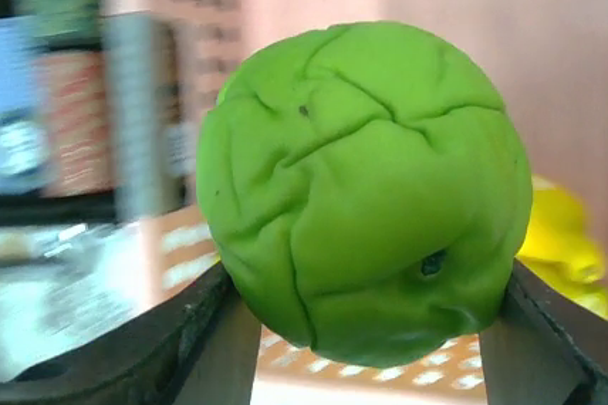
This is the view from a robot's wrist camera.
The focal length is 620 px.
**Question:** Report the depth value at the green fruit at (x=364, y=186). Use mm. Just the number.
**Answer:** 95

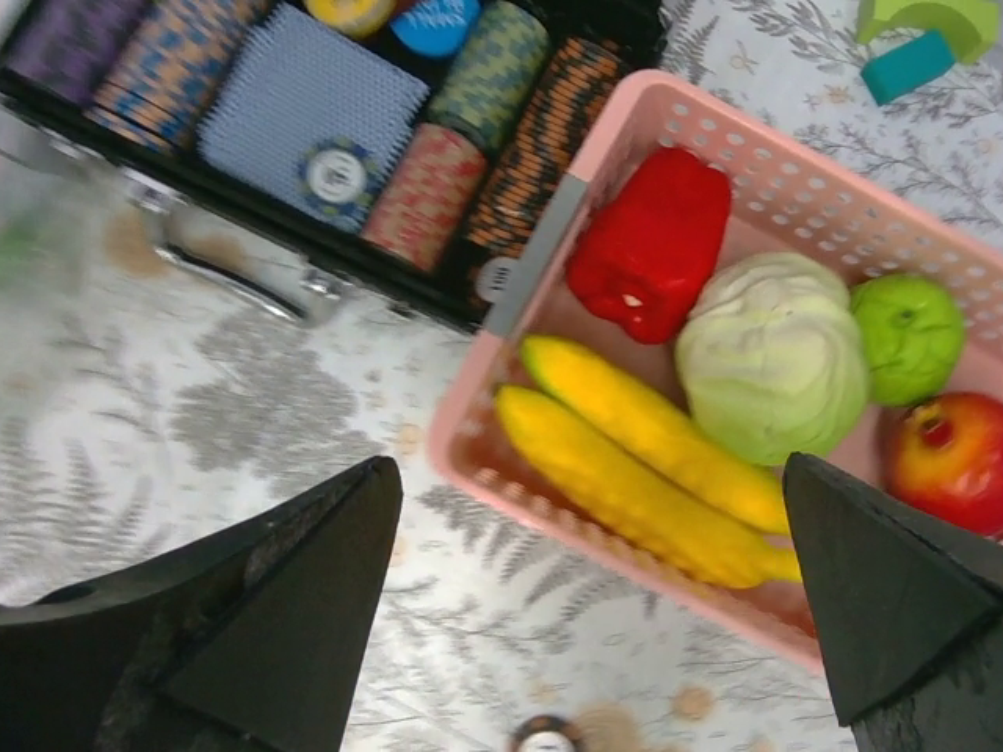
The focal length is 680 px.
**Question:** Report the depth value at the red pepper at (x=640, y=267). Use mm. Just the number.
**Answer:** 316

